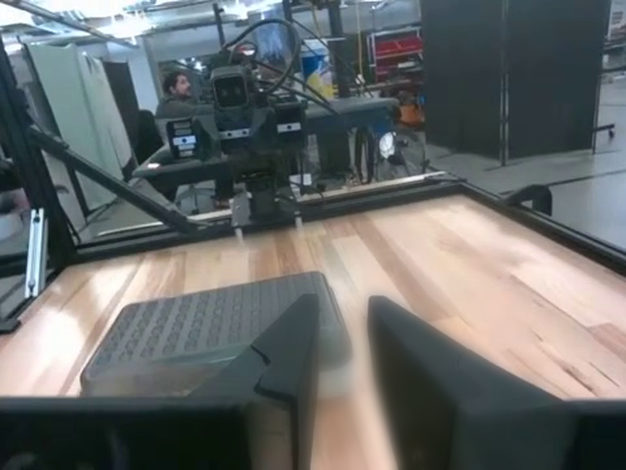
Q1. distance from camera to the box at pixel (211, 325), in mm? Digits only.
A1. 353

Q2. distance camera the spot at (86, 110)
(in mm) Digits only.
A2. 3929

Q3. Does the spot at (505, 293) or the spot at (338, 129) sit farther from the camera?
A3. spot at (338, 129)

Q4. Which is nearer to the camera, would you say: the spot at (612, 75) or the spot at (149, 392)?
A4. spot at (149, 392)

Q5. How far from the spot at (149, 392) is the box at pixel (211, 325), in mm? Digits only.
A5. 69

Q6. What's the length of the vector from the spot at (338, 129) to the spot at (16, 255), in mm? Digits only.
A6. 868

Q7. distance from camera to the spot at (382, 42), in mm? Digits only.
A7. 4365

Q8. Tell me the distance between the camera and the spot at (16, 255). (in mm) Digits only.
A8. 766

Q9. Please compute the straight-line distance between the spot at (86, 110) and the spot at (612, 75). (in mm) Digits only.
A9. 5254

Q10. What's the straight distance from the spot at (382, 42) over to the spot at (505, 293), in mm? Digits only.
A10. 4435

